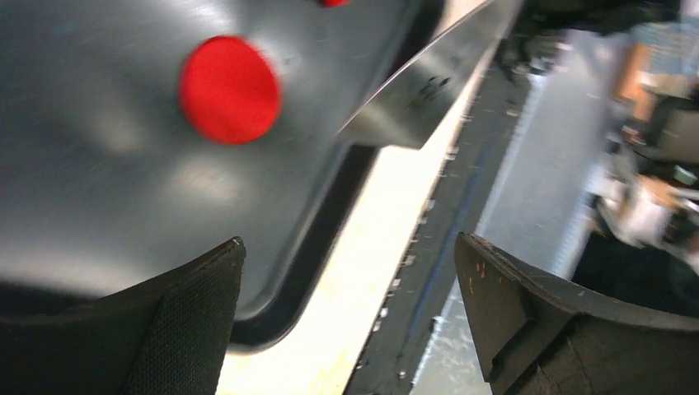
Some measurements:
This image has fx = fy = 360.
The distance between the lens and the round dough disc at (230,89) is 8.6 inches.
Looking through the camera, the spot at pixel (119,174) is about 7.7 inches away.
The distance from the camera to the spot at pixel (399,343) is 16.4 inches.
